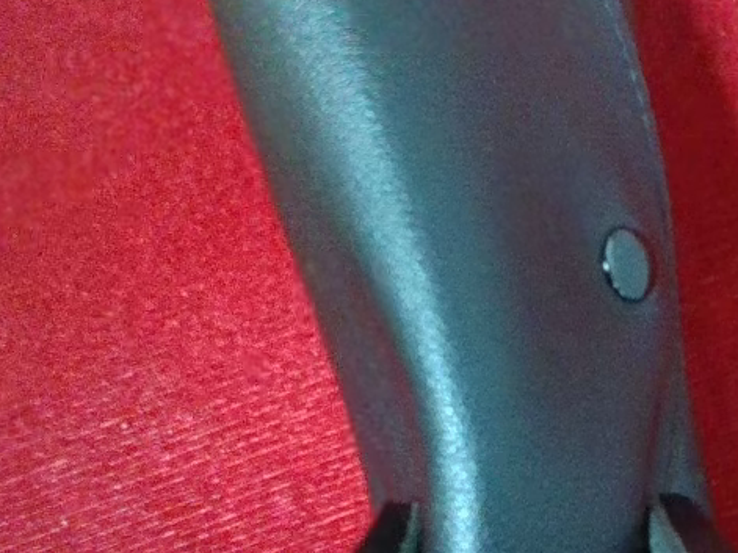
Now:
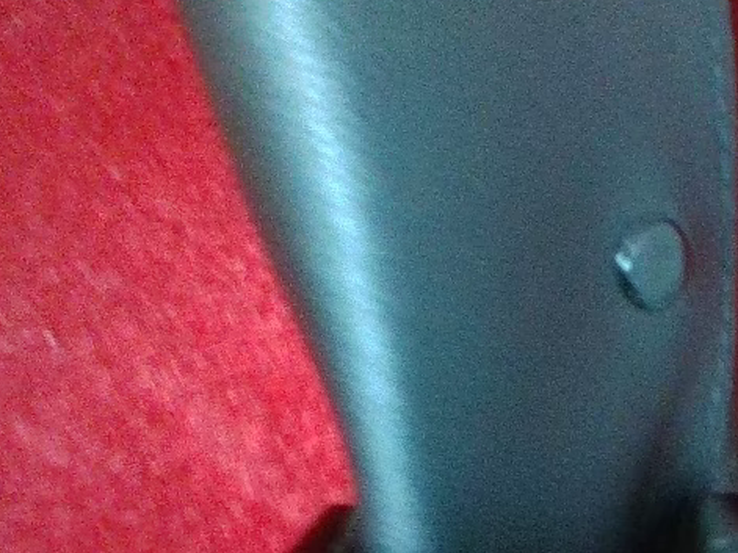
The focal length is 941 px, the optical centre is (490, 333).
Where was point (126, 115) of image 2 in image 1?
[194, 248]
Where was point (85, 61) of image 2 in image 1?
[165, 208]
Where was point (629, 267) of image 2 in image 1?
moved
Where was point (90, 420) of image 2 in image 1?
[150, 492]
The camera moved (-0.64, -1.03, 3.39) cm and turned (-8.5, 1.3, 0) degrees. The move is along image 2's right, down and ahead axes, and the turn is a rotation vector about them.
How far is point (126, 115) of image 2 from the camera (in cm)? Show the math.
Match in image 1: (194, 248)
Lens distortion: small
Corrected for the turn = (194, 248) rotated by (8.5, -1.3, 0) degrees = (163, 103)
Parallax in x = 163 - 126 = 37 px
Pixels from centre = 163 - 490 = -327 px
Depth = (focal length * move right - pixels from centre * move ahead) / parallax = (941 * (-0.64) - (-327) * 3.39) / 37 = (-602.24 - (-1108.53)) / 37 = 506.29 / 37 = 13.7 cm
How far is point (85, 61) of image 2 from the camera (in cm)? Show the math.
Match in image 1: (165, 208)
Lens distortion: small
Corrected for the turn = (165, 208) rotated by (8.5, -1.3, 0) degrees = (130, 60)
Parallax in x = 130 - 85 = 45 px
Pixels from centre = 130 - 490 = -360 px
Depth = (focal length * move right - pixels from centre * move ahead) / parallax = (941 * (-0.64) - (-360) * 3.39) / 45 = (-602.24 - (-1220.4)) / 45 = 618.16 / 45 = 13.7 cm
